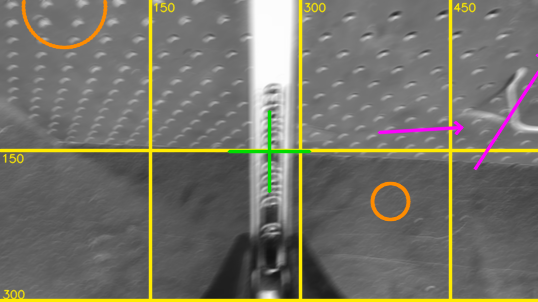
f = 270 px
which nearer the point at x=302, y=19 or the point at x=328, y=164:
point at x=302, y=19
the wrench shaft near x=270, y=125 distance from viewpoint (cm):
7
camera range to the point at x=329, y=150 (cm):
28
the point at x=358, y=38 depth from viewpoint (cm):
17
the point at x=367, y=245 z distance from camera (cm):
24
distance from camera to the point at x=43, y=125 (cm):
31
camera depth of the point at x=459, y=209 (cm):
25
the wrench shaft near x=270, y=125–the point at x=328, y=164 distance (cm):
22
